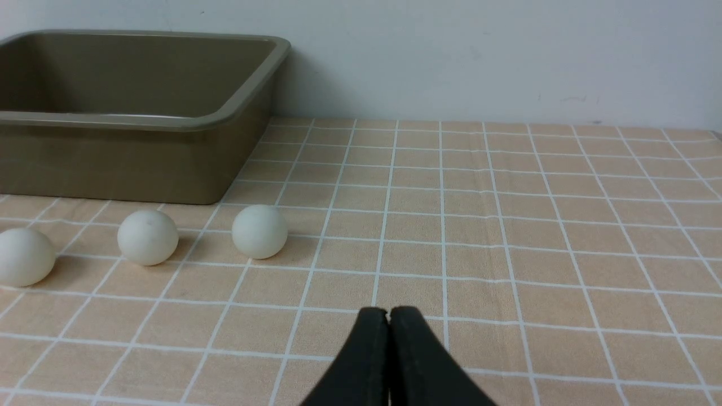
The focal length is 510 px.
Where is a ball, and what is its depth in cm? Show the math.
Location: (259, 230)
Edge pixels: (240, 251), (279, 212)
Apparent size = √((279 − 240)² + (251 − 212)²) = 55 px
True size ≈ 3.9 cm
Distance from the camera = focal length × true size ÷ apparent size = 510 × 3.9 ÷ 55 = 36.2 cm
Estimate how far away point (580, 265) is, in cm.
38.3
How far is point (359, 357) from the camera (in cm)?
9.1
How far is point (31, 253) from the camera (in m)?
0.344
